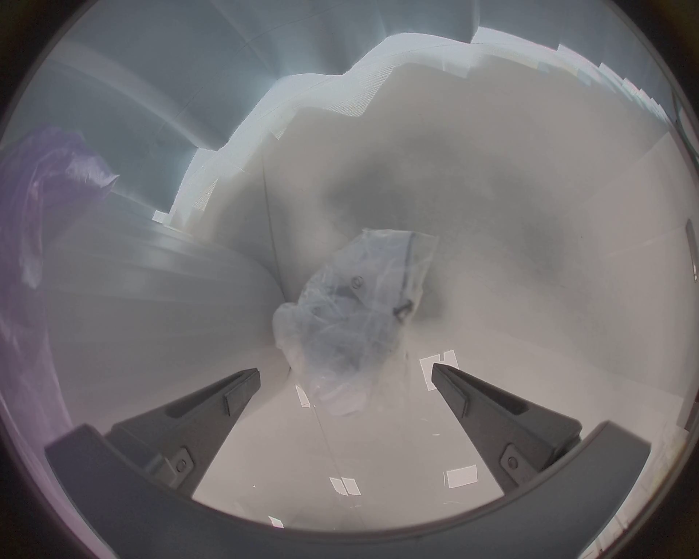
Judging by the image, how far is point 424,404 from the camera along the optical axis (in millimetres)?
138

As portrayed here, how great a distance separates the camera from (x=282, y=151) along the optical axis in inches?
8.85

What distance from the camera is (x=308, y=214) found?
0.197 metres

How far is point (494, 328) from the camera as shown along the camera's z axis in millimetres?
127

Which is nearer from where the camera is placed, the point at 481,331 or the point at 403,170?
the point at 481,331

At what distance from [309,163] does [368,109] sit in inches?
4.06

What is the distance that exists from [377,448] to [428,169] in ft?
0.896

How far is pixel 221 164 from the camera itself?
10.82 inches

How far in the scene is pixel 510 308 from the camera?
4.87 inches

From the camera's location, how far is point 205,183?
0.288 meters

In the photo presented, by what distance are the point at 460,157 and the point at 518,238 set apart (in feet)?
0.303

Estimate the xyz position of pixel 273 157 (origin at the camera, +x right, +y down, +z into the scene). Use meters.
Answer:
(-0.109, -0.174, 0.230)

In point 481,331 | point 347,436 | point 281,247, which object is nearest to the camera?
point 481,331

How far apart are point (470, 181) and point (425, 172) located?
4.2cm

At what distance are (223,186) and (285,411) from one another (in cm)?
34.6

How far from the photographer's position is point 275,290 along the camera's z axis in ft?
0.633

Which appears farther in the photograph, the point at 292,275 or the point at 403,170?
the point at 292,275

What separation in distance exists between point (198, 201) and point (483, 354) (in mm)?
480

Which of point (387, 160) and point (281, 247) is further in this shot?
point (281, 247)

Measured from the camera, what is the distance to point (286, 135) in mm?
228

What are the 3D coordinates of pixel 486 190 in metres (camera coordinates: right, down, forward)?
(0.122, -0.079, 0.137)

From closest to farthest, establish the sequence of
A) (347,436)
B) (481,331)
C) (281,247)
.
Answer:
(481,331) → (347,436) → (281,247)

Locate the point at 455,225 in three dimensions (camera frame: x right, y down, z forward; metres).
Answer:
(0.091, -0.046, 0.145)
